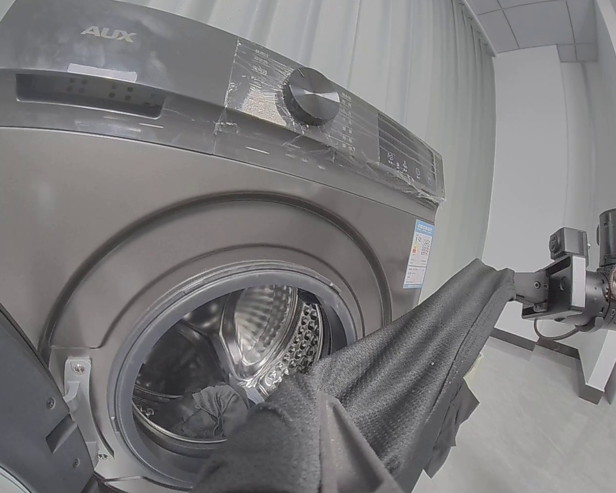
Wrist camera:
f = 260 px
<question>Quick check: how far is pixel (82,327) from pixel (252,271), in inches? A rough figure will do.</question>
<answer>6in</answer>
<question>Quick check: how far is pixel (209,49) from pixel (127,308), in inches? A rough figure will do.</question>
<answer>9in</answer>
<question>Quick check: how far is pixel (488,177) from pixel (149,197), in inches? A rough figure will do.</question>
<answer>101in</answer>
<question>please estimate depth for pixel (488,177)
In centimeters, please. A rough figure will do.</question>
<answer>197cm</answer>
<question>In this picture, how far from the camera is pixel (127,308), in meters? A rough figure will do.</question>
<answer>0.18m</answer>
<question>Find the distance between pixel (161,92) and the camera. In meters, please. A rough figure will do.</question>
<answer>0.16m</answer>
